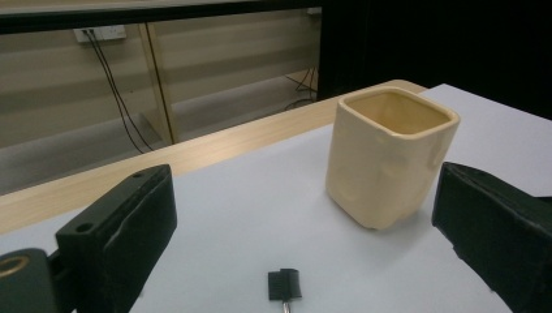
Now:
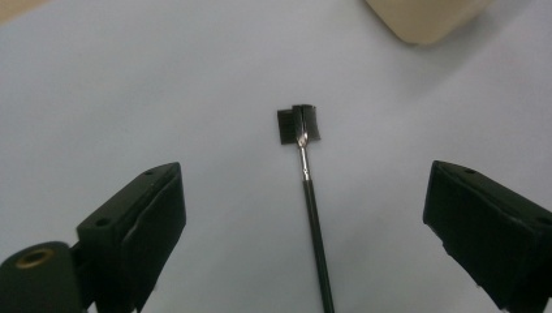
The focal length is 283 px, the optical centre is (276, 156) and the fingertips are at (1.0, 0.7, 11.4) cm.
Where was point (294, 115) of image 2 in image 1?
[281, 276]
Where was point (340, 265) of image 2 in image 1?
out of view
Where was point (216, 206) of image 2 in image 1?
out of view
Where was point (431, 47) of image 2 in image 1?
[387, 232]
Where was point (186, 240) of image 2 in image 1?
out of view
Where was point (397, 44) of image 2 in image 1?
[360, 229]
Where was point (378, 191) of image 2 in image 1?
out of view
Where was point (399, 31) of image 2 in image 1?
[358, 219]
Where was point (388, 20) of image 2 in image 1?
[350, 212]
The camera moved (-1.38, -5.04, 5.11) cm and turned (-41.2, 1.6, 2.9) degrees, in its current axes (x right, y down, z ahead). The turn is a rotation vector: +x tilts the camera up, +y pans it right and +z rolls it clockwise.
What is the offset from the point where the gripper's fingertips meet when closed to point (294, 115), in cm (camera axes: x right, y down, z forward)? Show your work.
Match in image 1: (281, 276)
Lens distortion: small
Corrected for the turn = (281, 276) rotated by (41.2, -1.6, -2.9) degrees = (273, 63)
Parallax in y = 63 − 115 = -52 px
Pixels from centre = 63 − 156 = -93 px
Depth = (focal length × move down − pixels from centre × move ahead) ÷ parallax = (283 × (-5.04) − (-93) × 5.11) ÷ (-52) = (-1426.32 − (-475.23)) ÷ (-52) = -951.09 ÷ (-52) = 18.3 cm
Right of the camera = (x − centre x) × depth ÷ focal length = (294 − 276) × 18.3 ÷ 283 = 1.2 cm
Down from the camera = (y − centre y) × depth ÷ focal length = (115 − 156) × 18.3 ÷ 283 = -2.7 cm
From the fingertips = (right, down, depth) − fingertips = (1.2, -2.7, 18.3) − (1.0, 0.7, 11.4) = (0.2, -3.4, 6.9) cm
If I closed now, would that point be between the fingertips? no
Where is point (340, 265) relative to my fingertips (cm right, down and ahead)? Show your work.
Match in image 1: out of view, so can't triangulate
Depth ≈ 16.7 cm
Right of the camera = (x − centre x) × depth ÷ focal length = (340 − 276) × 16.7 ÷ 283 = 3.8 cm
Down from the camera = (y − centre y) × depth ÷ focal length = (265 − 156) × 16.7 ÷ 283 = 6.4 cm
From the fingertips = (right, down, depth) − fingertips = (3.8, 6.4, 16.7) − (1.0, 0.7, 11.4) = (2.8, 5.7, 5.3) cm
If I closed now, would that point be between the fingertips? no
